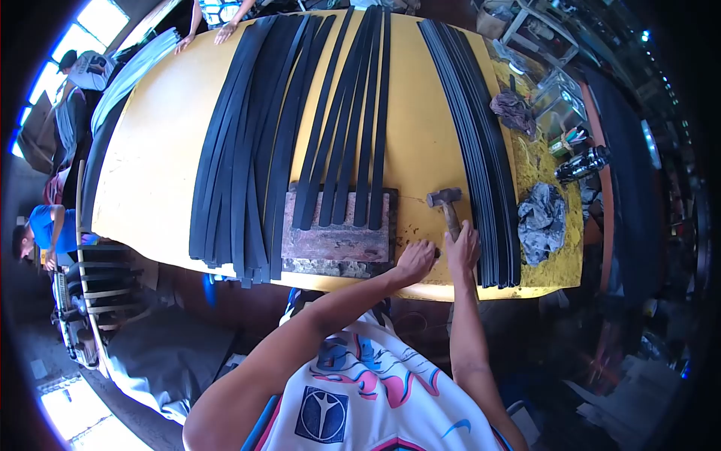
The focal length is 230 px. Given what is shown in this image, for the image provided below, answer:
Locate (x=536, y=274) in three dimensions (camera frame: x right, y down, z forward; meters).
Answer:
(0.612, 0.123, 0.600)

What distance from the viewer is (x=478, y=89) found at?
624 mm

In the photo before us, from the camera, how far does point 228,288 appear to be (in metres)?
1.38

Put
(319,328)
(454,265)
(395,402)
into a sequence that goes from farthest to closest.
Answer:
(454,265) → (319,328) → (395,402)

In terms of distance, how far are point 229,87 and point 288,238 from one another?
0.63m

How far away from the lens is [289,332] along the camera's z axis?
300 millimetres

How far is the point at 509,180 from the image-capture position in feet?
2.03

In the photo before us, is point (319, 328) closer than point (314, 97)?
Yes

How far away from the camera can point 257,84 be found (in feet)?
2.00

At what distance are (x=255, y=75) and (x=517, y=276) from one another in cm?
110.4

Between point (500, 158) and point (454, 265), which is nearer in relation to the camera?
point (454, 265)

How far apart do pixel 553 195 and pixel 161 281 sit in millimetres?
2398

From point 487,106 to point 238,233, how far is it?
0.91m

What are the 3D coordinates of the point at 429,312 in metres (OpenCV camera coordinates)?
(0.470, 0.477, 1.385)

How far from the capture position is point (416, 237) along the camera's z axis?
614 mm

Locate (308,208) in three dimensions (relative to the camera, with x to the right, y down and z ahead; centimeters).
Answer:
(-12.4, -7.9, 59.2)

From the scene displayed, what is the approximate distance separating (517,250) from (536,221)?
11.6 centimetres

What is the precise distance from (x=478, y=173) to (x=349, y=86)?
49.8 centimetres

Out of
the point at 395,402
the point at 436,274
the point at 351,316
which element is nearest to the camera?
the point at 395,402

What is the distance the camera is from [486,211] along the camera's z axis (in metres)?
0.60

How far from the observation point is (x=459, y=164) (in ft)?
2.06

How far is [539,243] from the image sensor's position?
1.854ft
